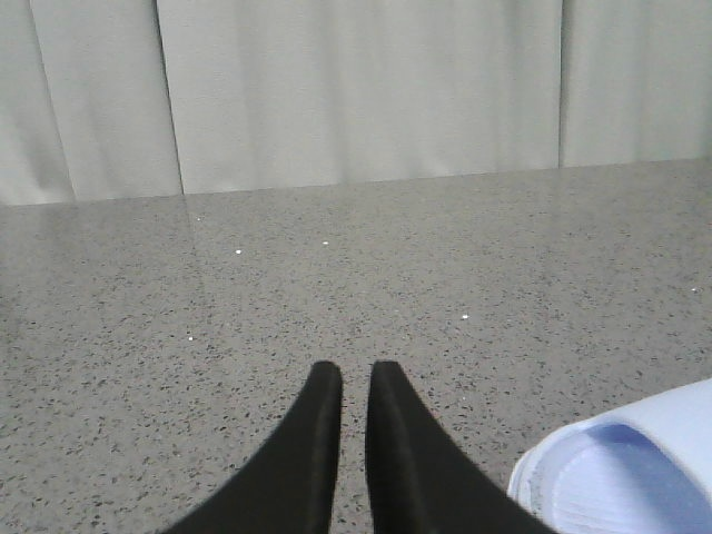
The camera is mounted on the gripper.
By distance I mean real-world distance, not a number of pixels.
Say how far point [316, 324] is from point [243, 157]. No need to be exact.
about 0.32 metres
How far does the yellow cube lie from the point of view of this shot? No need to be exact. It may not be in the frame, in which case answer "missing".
missing
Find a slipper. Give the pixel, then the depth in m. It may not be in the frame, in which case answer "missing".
[623, 473], 0.19 metres
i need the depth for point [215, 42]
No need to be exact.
about 0.56 metres
